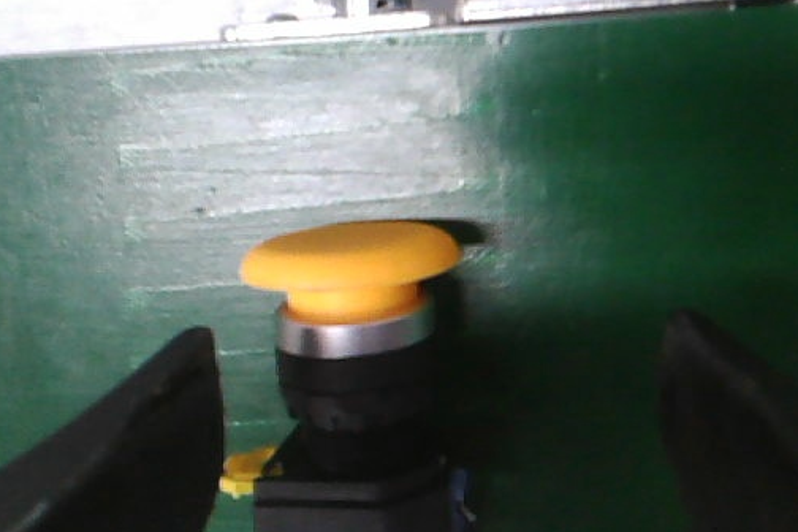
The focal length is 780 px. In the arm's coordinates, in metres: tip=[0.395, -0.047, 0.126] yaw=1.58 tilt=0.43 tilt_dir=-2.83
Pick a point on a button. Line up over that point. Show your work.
Button: at (352, 352)
Spot straight below the gripper: (482, 332)
Gap right in the picture ≈ -0.021 m
Gap up in the picture ≈ 0.001 m
Picture right, in the arm's axes = (cos(yaw), sin(yaw)) = (cos(1.58), sin(1.58)) = (-0.009, 1.000)
Picture up, in the arm's axes = (-sin(yaw), cos(yaw)) = (-1.000, -0.009)
Move = gap right × picture right + gap up × picture up = -0.021 × (-0.009, 1.000) + 0.001 × (-1.000, -0.009) = (-0.001, -0.021) m
New position = tip + move = (0.395, -0.047) + (-0.001, -0.021) = (0.394, -0.068) m
Distance to move = √((-0.001)² + (-0.021)²) = 0.021 m
Already lined up (within 0.02 m)? 0.021 ≥ 0.02, so no
